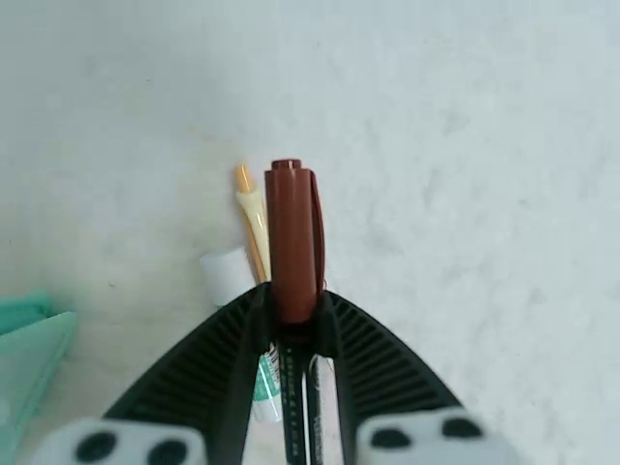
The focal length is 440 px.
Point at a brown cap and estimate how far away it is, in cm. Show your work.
Pixel: (294, 208)
Edge pixels: (291, 160), (302, 322)
Size in the image = √((302 - 291)² + (322 - 160)²) = 162 px
Actual size ≈ 4.7 cm
Depth = focal length × actual size / size in the image = 440 × 4.7 / 162 = 12.8 cm
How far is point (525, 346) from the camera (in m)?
0.207
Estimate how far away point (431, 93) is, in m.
0.185
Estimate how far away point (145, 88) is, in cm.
18.8
